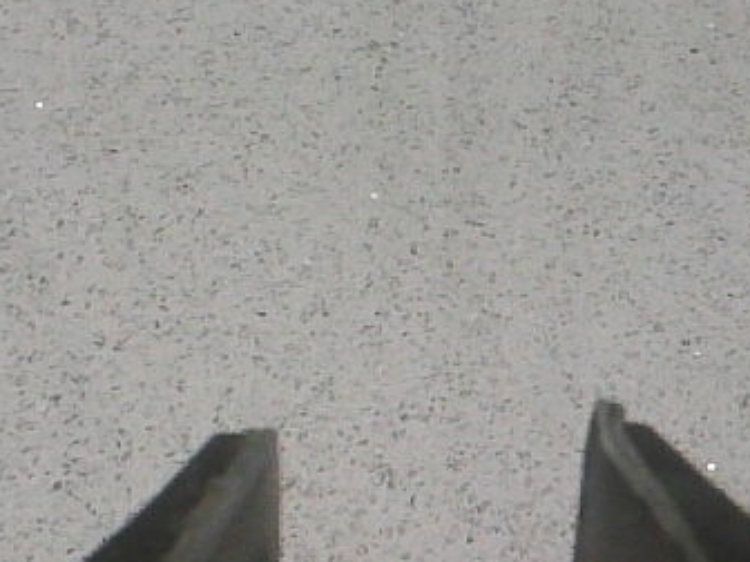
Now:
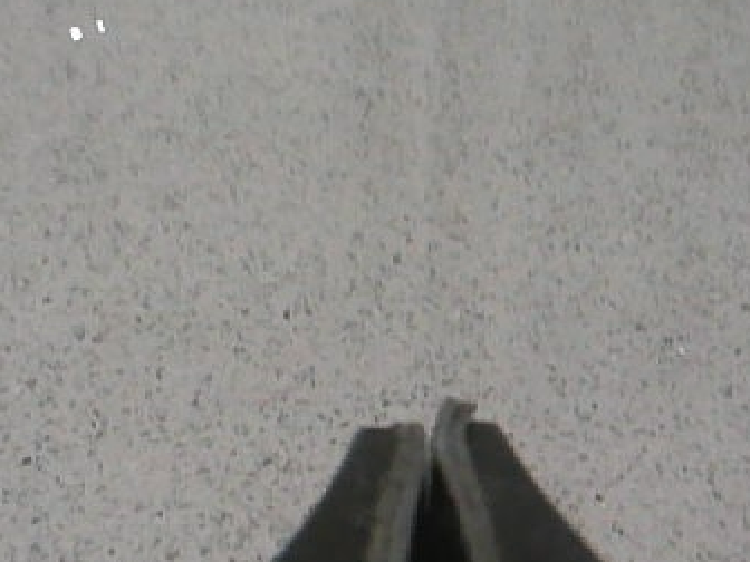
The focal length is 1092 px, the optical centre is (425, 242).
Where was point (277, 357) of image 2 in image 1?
[297, 367]
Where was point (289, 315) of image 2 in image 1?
[306, 318]
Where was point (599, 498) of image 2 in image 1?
hidden
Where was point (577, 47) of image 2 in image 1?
out of view
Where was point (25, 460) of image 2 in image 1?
[55, 485]
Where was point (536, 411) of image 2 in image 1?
[553, 427]
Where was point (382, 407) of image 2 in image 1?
[401, 421]
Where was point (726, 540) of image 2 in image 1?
out of view
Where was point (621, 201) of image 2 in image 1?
[643, 177]
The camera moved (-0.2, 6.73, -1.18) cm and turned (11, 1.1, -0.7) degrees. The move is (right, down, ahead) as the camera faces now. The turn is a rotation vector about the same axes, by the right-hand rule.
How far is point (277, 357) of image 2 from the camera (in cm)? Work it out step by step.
Match in image 1: (297, 367)
Lens distortion: small
Corrected for the turn = (297, 367) rotated by (-11, -1.1, 0.7) degrees = (267, 586)
Parallax in y = 586 - 357 = 229 px
Pixels from centre = 586 - 242 = 344 px
Depth = (focal length * move down - pixels from centre * move ahead) / parallax = (1092 * 6.73 - 344 * (-1.18)) / 229 = (7349.16 - (-405.92)) / 229 = 7755.08 / 229 = 33.9 cm
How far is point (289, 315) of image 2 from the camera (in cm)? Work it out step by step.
Match in image 1: (306, 318)
Lens distortion: small
Corrected for the turn = (306, 318) rotated by (-11, -1.1, 0.7) degrees = (278, 533)
Parallax in y = 533 - 315 = 218 px
Pixels from centre = 533 - 242 = 291 px
Depth = (focal length * move down - pixels from centre * move ahead) / parallax = (1092 * 6.73 - 291 * (-1.18)) / 218 = (7349.16 - (-343.38)) / 218 = 7692.54 / 218 = 35.3 cm
